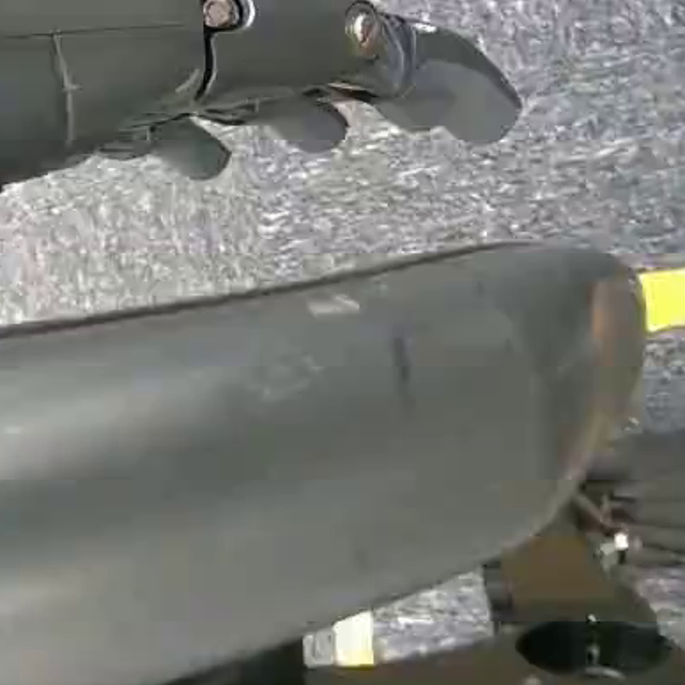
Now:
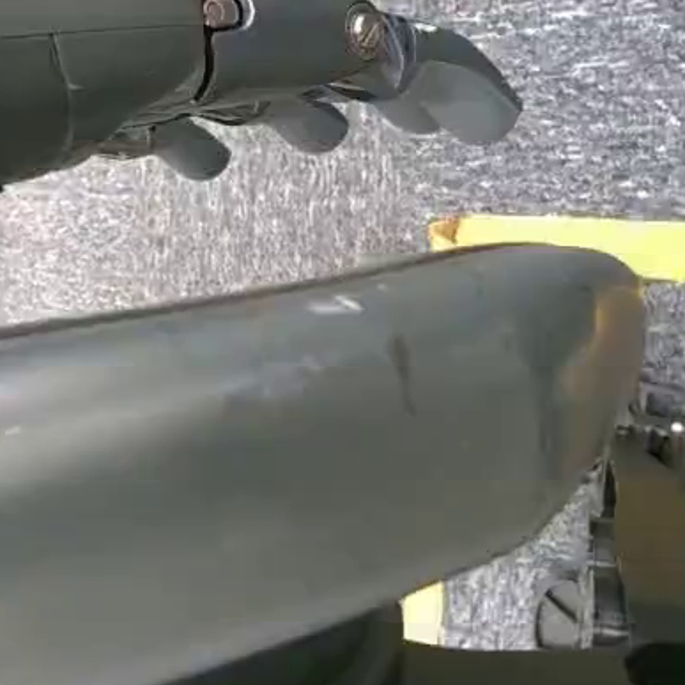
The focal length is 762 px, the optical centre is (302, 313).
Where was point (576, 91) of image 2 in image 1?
[403, 196]
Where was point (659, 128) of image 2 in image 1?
[478, 216]
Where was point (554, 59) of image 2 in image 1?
[380, 172]
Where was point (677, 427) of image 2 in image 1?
hidden
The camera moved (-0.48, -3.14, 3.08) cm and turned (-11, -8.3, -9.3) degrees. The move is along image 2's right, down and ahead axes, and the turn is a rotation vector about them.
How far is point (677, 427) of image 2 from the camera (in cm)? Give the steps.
In image 1: hidden, so can't triangulate
Depth ≈ 52.4 cm
